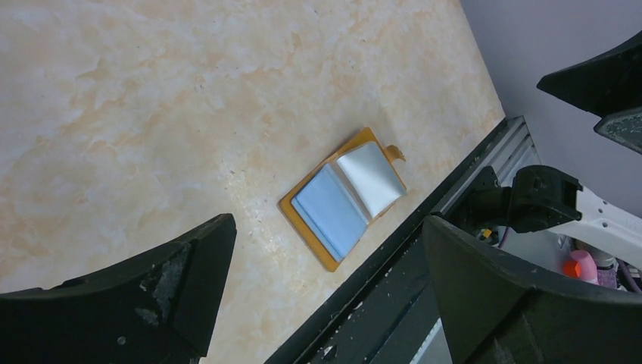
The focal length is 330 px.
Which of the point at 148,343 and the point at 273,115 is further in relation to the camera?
the point at 273,115

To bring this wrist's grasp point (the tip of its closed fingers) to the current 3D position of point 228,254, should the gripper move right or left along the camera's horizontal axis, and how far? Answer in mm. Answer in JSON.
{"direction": "left", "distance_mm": 42}

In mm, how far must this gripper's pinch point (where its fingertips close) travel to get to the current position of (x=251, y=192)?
202

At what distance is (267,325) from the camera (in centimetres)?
32.7

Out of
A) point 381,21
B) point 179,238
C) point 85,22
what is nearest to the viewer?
point 179,238

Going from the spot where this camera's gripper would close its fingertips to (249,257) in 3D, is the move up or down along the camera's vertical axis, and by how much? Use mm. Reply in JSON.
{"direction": "down", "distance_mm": 56}

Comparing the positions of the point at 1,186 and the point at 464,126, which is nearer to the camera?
the point at 1,186

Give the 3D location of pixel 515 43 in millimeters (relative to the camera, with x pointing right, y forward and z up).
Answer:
(381, 654, 279)

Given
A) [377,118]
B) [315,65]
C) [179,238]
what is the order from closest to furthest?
[179,238], [315,65], [377,118]

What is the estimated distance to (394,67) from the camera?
19.47 inches

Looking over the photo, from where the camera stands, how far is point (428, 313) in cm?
45.9

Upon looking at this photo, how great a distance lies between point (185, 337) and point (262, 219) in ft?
0.789

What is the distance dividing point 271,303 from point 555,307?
1.003 ft

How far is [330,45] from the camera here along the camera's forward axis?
42.6 centimetres

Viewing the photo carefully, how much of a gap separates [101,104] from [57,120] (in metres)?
0.033

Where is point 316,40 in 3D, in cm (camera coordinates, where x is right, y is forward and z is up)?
(-1.3, 41.3, 17.9)

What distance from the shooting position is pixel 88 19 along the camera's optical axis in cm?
27.2

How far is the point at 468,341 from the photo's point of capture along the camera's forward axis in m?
0.100

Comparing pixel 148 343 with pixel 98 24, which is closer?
pixel 148 343

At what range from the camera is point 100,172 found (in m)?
0.262

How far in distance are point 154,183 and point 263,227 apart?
11.1cm

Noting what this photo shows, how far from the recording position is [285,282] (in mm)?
344

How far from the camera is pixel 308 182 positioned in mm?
370

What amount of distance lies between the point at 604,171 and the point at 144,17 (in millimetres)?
840

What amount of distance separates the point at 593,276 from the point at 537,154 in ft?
0.992

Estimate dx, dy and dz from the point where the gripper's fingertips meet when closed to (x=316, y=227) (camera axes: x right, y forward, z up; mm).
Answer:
(-12, 217, -32)

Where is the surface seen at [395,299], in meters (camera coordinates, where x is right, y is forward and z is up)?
(0.091, 0.431, -0.155)
